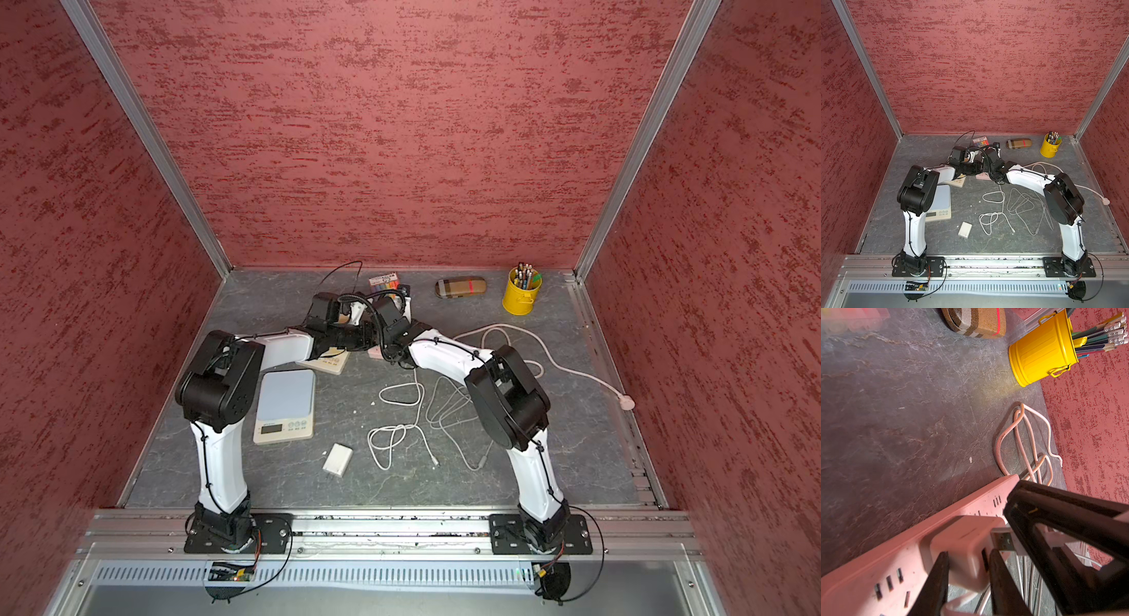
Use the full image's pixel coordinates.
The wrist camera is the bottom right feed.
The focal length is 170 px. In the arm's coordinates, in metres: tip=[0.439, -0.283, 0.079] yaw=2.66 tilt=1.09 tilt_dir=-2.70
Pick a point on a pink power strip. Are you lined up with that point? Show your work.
Pink power strip: at (884, 561)
Going straight down, the gripper lands at: (969, 558)
Gap right in the image ≈ -0.028 m
Gap up in the image ≈ -0.002 m
Image right, in the arm's axes = (cos(yaw), sin(yaw)) = (cos(2.66), sin(2.66)) = (-0.886, 0.463)
Image up, in the arm's axes = (-sin(yaw), cos(yaw)) = (-0.463, -0.886)
Move = gap right × image right + gap up × image up = -0.028 × (-0.886, 0.463) + (-0.002) × (-0.463, -0.886) = (0.026, -0.011) m
Target = tip + move = (0.439, -0.283) + (0.026, -0.011) = (0.465, -0.294) m
Length of the move = √(0.026² + (-0.011)²) = 0.028 m
Lined up (within 0.02 m)? 0.028 ≥ 0.02, so no
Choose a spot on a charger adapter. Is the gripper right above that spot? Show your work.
Charger adapter: at (958, 539)
Going straight down, the gripper lands at: (969, 558)
Gap right in the image ≈ -0.003 m
Gap up in the image ≈ 0.008 m
Image right, in the arm's axes = (cos(yaw), sin(yaw)) = (cos(2.66), sin(2.66)) = (-0.886, 0.463)
Image up, in the arm's axes = (-sin(yaw), cos(yaw)) = (-0.463, -0.886)
Move = gap right × image right + gap up × image up = -0.003 × (-0.886, 0.463) + 0.008 × (-0.463, -0.886) = (-0.001, -0.008) m
Target = tip + move = (0.439, -0.283) + (-0.001, -0.008) = (0.438, -0.291) m
Length of the move = √((-0.001)² + (-0.008)²) = 0.008 m
Lined up (within 0.02 m)? 0.008 < 0.02, so yes
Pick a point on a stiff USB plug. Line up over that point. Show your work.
Stiff USB plug: at (1002, 540)
Going straight down, the gripper lands at: (969, 558)
Gap right in the image ≈ 0.014 m
Gap up in the image ≈ 0.008 m
Image right, in the arm's axes = (cos(yaw), sin(yaw)) = (cos(2.66), sin(2.66)) = (-0.886, 0.463)
Image up, in the arm's axes = (-sin(yaw), cos(yaw)) = (-0.463, -0.886)
Move = gap right × image right + gap up × image up = 0.014 × (-0.886, 0.463) + 0.008 × (-0.463, -0.886) = (-0.016, -0.001) m
Target = tip + move = (0.439, -0.283) + (-0.016, -0.001) = (0.423, -0.284) m
Length of the move = √((-0.016)² + (-0.001)²) = 0.016 m
Lined up before moving (within 0.02 m)? 0.016 < 0.02, so yes
